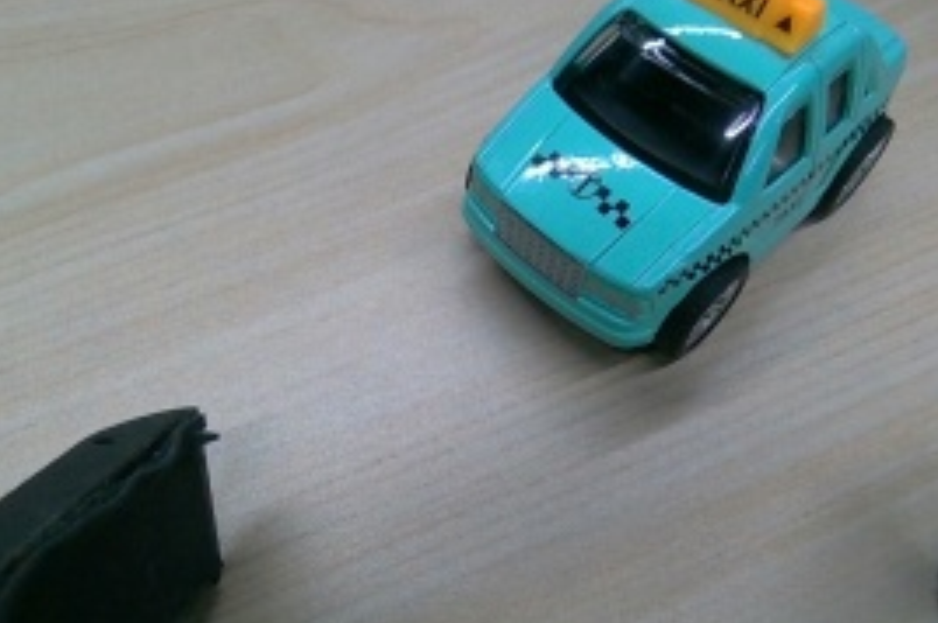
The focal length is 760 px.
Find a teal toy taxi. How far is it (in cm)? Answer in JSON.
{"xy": [687, 148], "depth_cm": 10.4}
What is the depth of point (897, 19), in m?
0.15
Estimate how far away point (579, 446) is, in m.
0.11
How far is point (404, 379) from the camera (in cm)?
11.4
